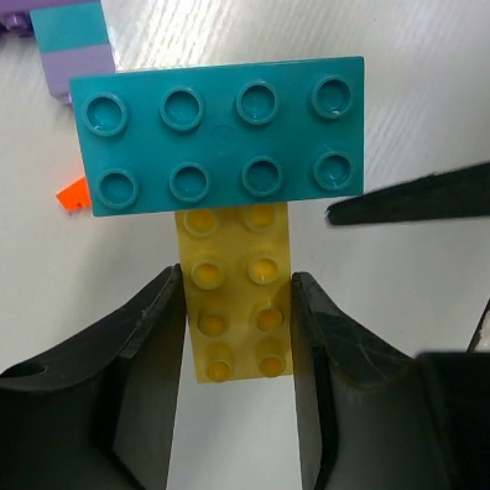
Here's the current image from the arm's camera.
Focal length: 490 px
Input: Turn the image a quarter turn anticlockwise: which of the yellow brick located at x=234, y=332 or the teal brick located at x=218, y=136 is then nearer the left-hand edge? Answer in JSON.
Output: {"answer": "the teal brick"}
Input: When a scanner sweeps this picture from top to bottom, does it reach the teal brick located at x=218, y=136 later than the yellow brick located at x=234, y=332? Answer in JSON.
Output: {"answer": "no"}
